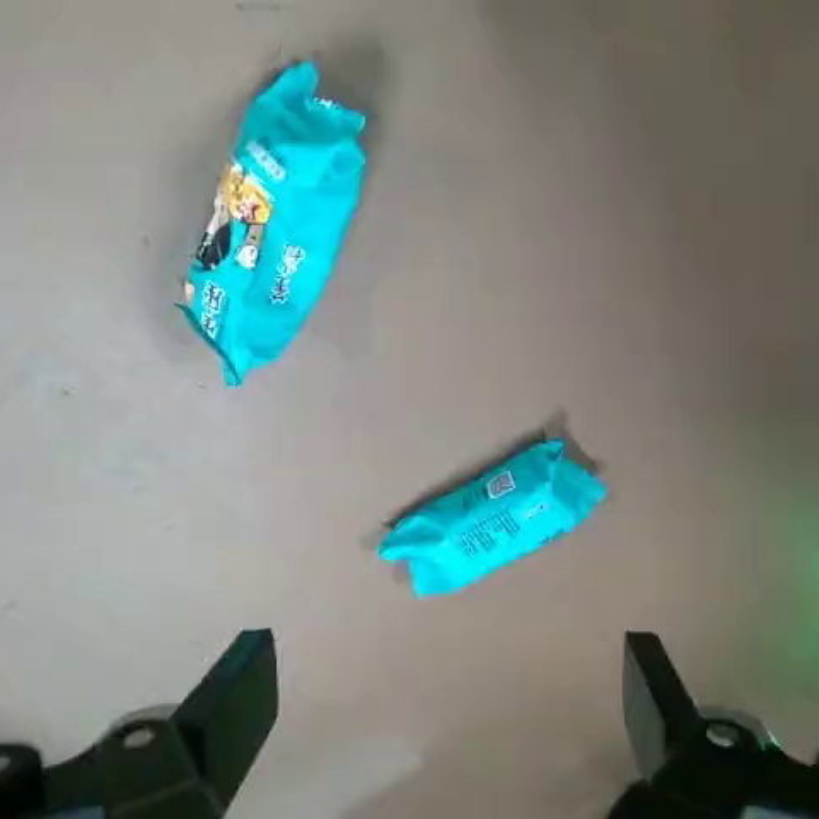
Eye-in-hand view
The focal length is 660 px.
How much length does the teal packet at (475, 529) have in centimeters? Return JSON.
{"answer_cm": 11.6}

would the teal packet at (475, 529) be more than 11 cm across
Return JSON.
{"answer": false}

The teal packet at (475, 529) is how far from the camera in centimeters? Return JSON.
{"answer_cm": 36.5}

